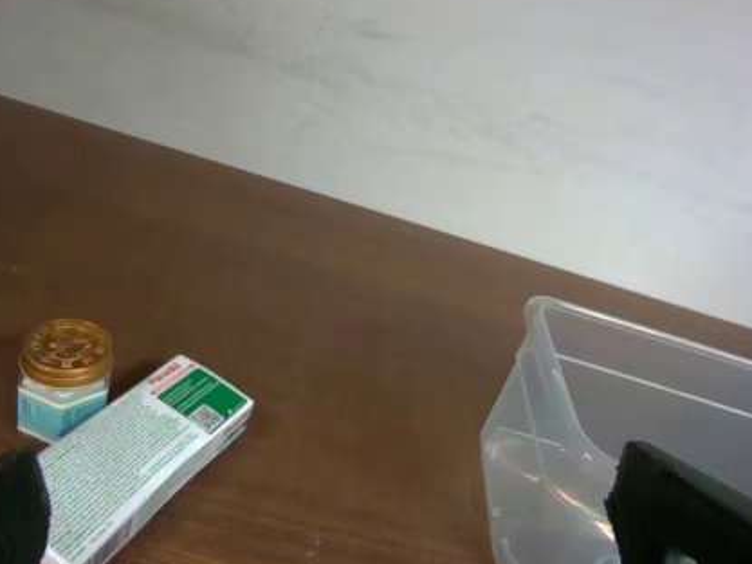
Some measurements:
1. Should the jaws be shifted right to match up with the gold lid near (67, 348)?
no
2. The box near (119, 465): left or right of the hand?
Left, judging by the image.
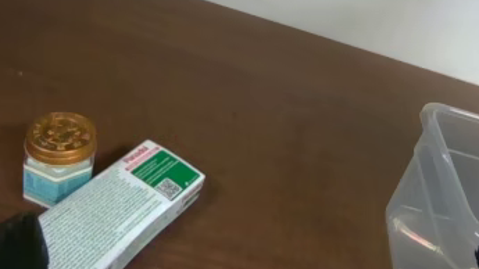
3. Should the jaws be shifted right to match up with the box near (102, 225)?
no
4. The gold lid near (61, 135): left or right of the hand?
Left, judging by the image.
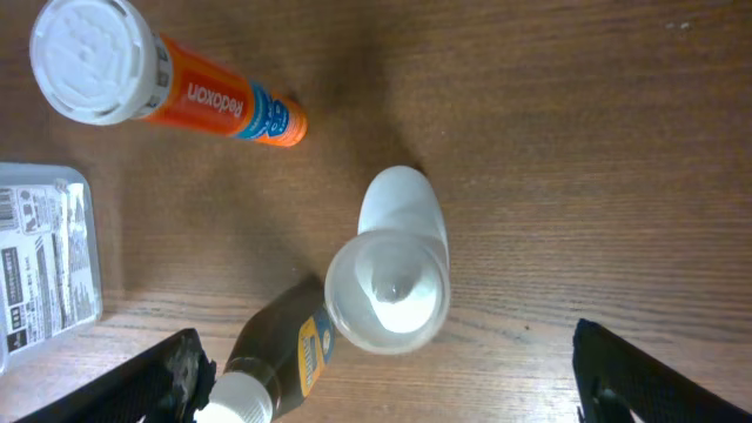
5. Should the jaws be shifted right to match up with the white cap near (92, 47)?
no
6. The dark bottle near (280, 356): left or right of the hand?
Left, judging by the image.
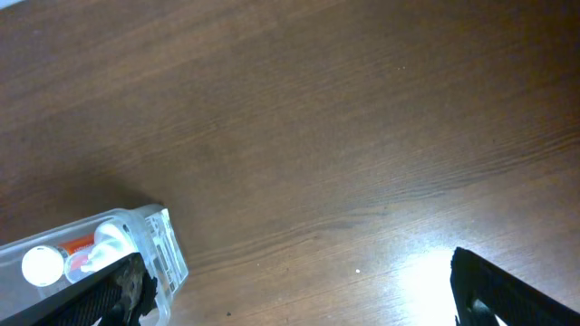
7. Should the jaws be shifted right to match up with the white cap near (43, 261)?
no
